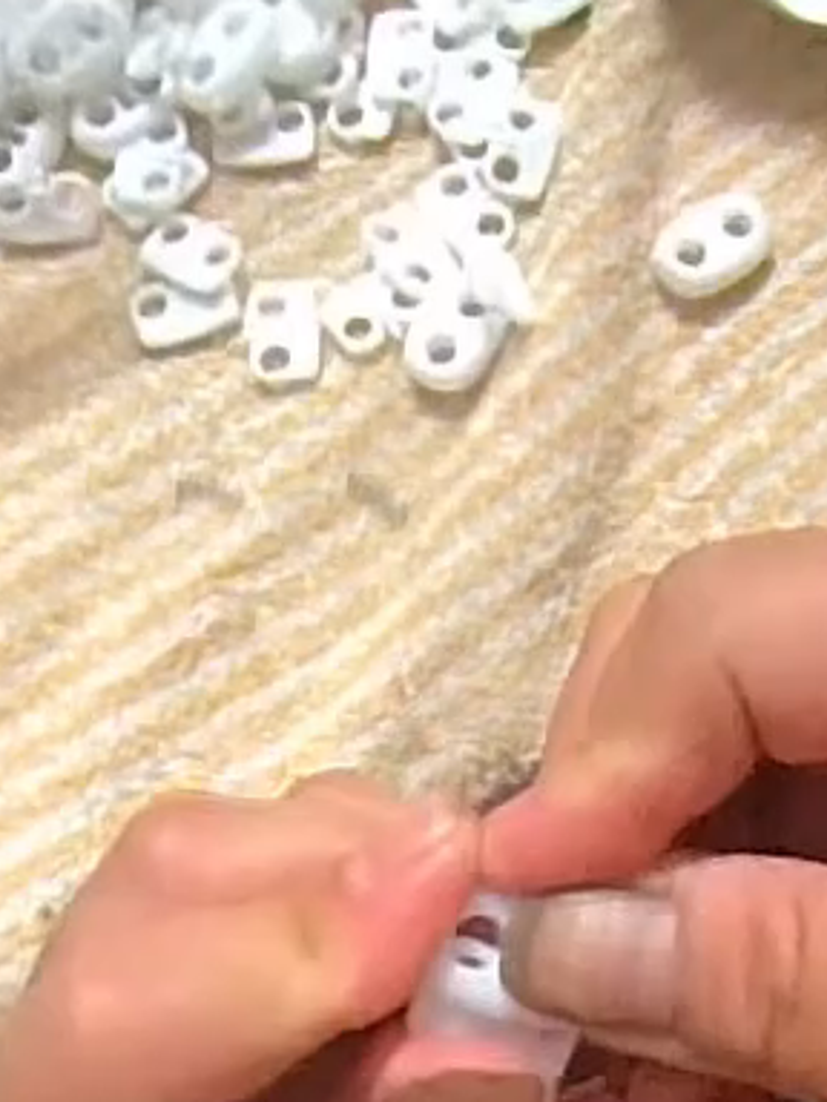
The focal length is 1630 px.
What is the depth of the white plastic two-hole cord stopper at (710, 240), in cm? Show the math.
Endpoints: (651, 249), (770, 249)
Real size ≈ 2.1 cm
Size in the image = 770 - 651 = 119 px
Distance = focal length * real size / size in the image = 1630 * 2.1 / 119 = 28.8 cm
